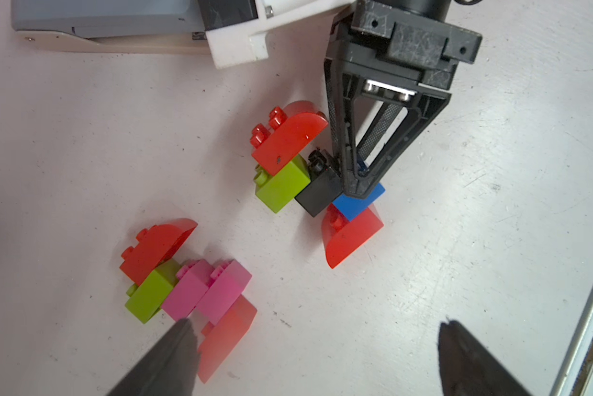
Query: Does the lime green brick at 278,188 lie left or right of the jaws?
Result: left
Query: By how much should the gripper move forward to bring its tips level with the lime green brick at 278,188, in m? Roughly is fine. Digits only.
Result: 0.11
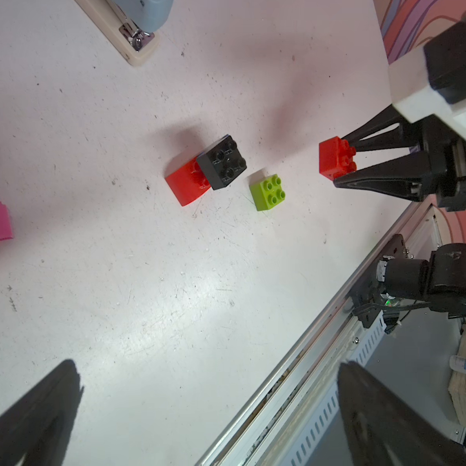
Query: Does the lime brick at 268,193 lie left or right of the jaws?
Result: right
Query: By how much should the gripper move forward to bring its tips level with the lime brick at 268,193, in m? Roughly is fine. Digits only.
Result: 0.23
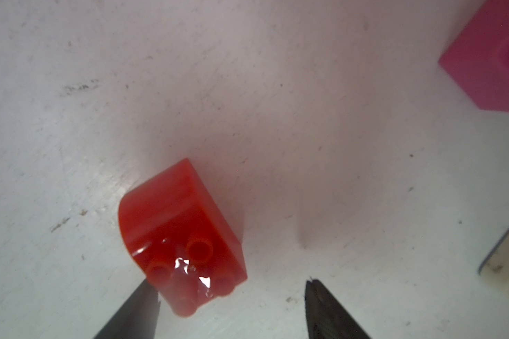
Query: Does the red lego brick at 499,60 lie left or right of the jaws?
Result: right
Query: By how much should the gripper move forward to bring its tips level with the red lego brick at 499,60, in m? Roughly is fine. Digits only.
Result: 0.02
